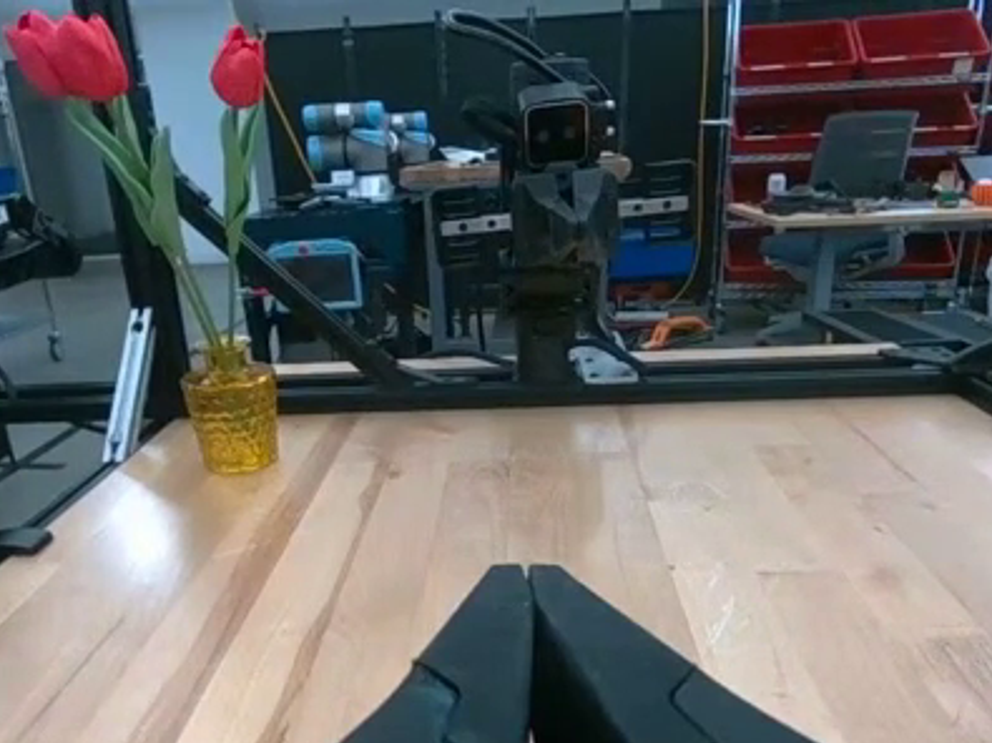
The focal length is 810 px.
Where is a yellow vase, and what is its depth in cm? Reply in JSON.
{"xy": [229, 390], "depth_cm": 62.9}
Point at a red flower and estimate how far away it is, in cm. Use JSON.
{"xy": [66, 51], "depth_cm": 45.5}
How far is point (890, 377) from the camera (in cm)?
72.6
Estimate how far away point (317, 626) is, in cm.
43.4
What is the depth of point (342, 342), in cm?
75.3
